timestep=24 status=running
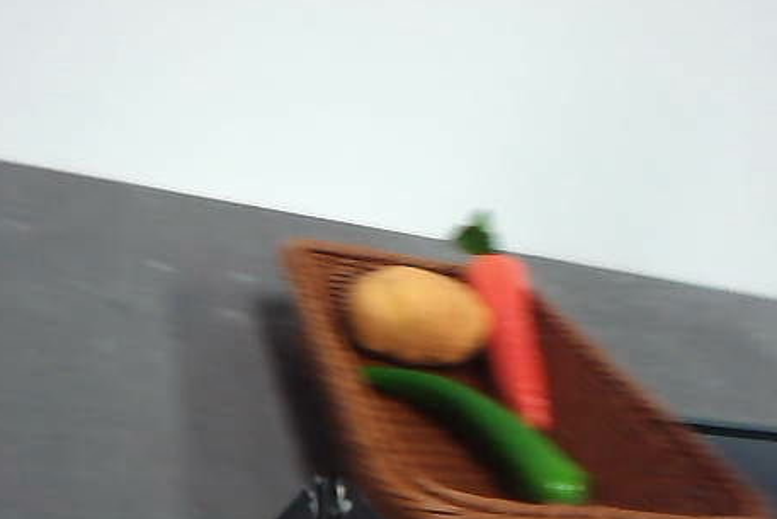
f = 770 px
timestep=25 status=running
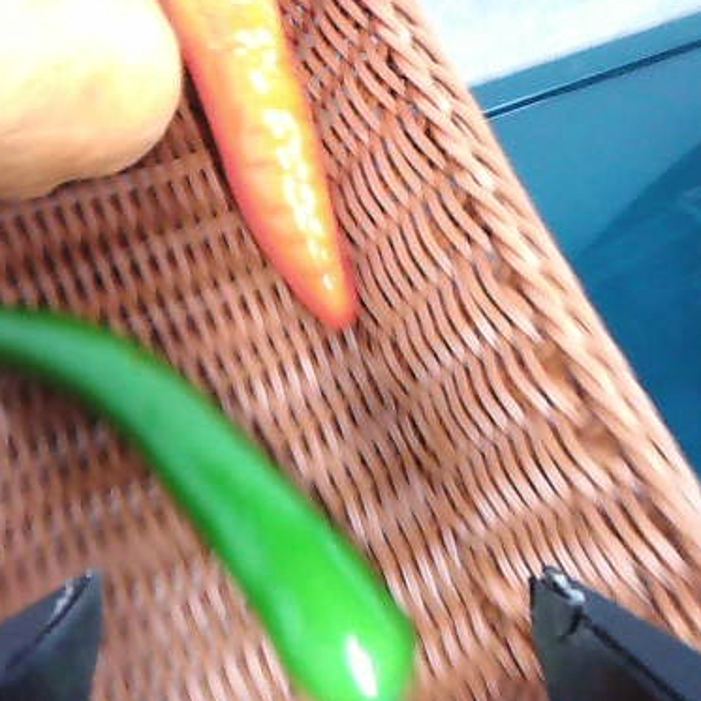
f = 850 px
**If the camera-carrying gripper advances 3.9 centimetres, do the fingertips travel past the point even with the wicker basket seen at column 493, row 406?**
No.

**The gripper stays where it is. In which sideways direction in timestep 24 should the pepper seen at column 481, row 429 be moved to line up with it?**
Left.

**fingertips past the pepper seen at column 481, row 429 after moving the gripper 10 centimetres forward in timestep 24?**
No.

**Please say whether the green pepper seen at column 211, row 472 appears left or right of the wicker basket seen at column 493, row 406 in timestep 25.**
Left.

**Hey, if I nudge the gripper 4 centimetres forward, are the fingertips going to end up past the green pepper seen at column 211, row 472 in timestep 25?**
No.

